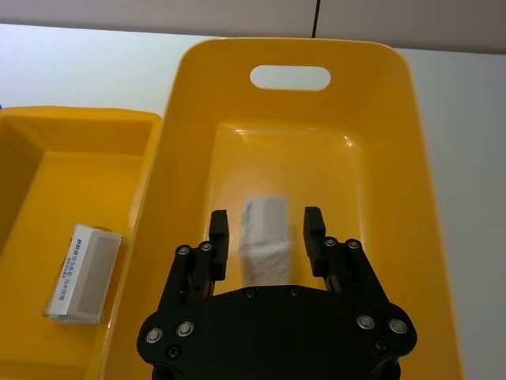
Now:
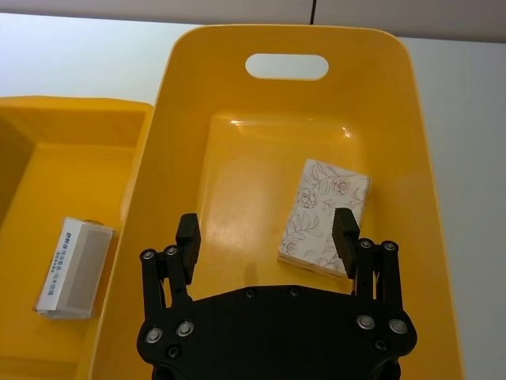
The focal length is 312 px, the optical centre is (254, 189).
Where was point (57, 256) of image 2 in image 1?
[68, 262]
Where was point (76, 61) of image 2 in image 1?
[84, 71]
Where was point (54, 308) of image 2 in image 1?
[65, 312]
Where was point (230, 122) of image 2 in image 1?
[234, 131]
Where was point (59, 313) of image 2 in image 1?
[70, 318]
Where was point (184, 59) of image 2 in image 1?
[191, 71]
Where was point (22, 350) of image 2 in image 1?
[30, 354]
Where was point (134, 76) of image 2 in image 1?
[140, 86]
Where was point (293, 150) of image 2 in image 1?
[296, 159]
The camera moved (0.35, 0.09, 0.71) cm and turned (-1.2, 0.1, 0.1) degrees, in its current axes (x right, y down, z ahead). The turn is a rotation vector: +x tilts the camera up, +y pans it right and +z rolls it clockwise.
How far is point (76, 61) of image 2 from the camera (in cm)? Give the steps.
Same point in image 1: (84, 71)
Lens distortion: small
Corrected for the turn = (84, 71) rotated by (1.2, -0.1, -0.1) degrees = (82, 64)
Disparity in x = 82 - 76 = 6 px, too small to triangulate
Depth by eye ~ 41.3 cm
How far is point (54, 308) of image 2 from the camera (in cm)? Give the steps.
Same point in image 1: (65, 312)
Lens distortion: small
Corrected for the turn = (65, 312) rotated by (1.2, -0.1, -0.1) degrees = (66, 305)
Disparity in x = 66 - 54 = 12 px
Pixels from centre = 66 - 254 = -188 px
Depth = (focal length * move right - pixels from centre * move ahead) / disparity = (312 * 0.35 - (-188) * 0.71) / 12 = (109.2 - (-133.48)) / 12 = 242.68 / 12 = 20.2 cm
